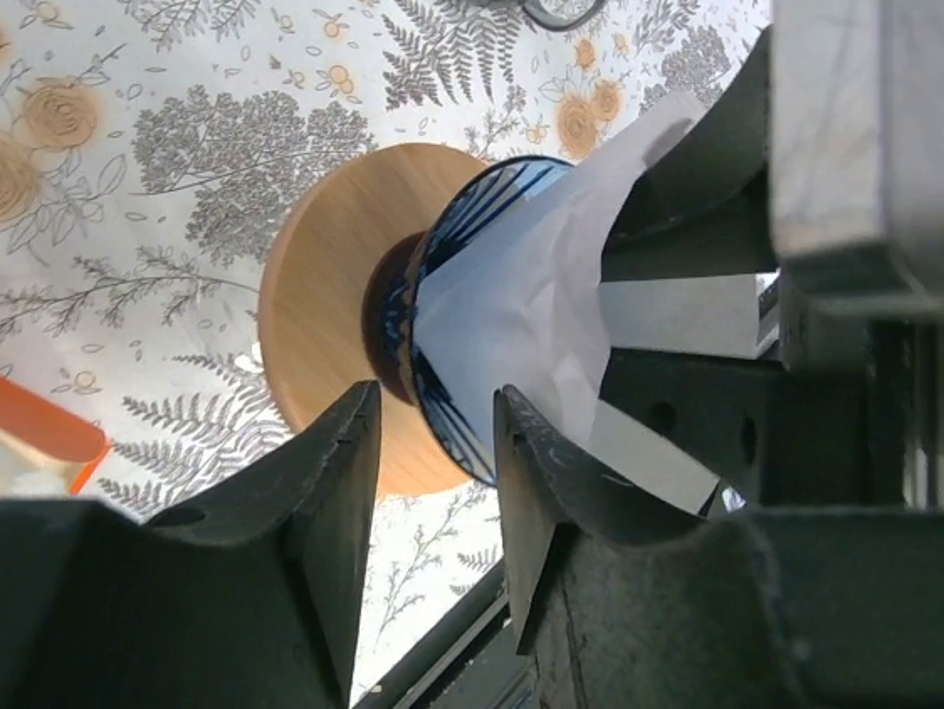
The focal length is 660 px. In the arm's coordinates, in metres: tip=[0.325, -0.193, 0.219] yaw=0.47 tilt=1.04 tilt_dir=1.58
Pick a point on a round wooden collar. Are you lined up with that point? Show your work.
Round wooden collar: pixel (385, 197)
Where the gripper would land if it went straight down: (312, 377)
Gap right in the picture: about 0.025 m
Gap up in the picture: about 0.057 m
Picture right, in the arm's axes = (cos(yaw), sin(yaw)) = (cos(0.47), sin(0.47)) = (0.892, 0.453)
Picture up, in the arm's axes = (-sin(yaw), cos(yaw)) = (-0.453, 0.892)
Move = gap right * picture right + gap up * picture up = 0.025 * (0.892, 0.453) + 0.057 * (-0.453, 0.892) = (-0.004, 0.062) m
New position = tip + move = (0.325, -0.193) + (-0.004, 0.062) = (0.321, -0.131) m
Length of the move = sqrt((-0.004)^2 + 0.062^2) = 0.062 m
Lined up (within 0.02 m)? 0.062 >= 0.02, so no
